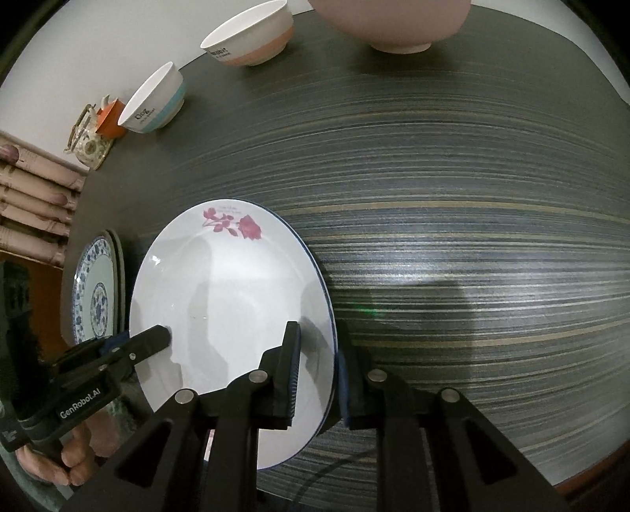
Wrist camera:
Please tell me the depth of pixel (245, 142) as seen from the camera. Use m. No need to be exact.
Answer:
0.18
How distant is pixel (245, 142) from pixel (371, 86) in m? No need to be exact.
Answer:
0.11
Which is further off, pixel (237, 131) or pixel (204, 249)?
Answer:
pixel (237, 131)
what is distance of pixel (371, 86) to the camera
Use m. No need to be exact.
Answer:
0.15
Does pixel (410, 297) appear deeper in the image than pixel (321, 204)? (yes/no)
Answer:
No.
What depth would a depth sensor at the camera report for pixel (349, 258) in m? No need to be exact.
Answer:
0.13
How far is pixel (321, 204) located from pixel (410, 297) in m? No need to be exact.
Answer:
0.07
